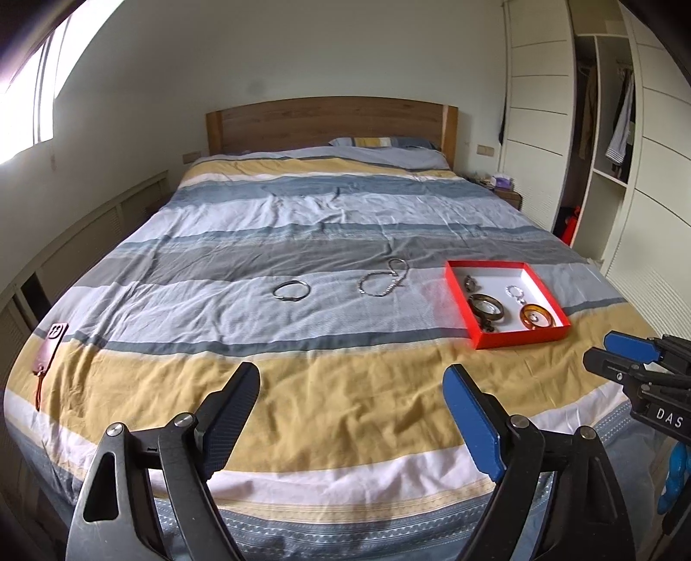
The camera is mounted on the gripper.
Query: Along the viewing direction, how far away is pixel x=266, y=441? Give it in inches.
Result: Close to 10.1in.
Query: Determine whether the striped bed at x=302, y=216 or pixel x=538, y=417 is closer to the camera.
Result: Going with pixel x=538, y=417.
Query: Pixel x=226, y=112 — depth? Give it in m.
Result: I'd estimate 1.443m.
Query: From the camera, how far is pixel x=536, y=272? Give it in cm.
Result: Roughly 55.7cm.
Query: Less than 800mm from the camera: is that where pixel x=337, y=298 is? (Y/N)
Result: Y
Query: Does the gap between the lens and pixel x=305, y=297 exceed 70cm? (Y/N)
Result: N
